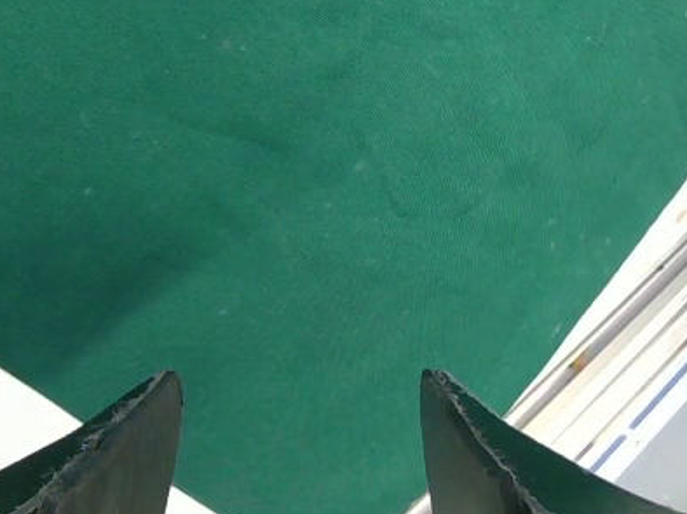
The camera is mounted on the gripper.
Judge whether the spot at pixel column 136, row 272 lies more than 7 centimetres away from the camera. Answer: Yes
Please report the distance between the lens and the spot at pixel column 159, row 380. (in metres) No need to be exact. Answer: Around 0.13 metres
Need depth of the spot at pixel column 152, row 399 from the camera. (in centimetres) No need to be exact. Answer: Around 12 centimetres
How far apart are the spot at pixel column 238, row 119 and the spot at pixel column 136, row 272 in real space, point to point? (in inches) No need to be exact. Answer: Around 2 inches
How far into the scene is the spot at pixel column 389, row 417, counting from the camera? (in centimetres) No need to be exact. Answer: Around 26 centimetres
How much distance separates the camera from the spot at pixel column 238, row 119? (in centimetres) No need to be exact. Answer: Around 18 centimetres
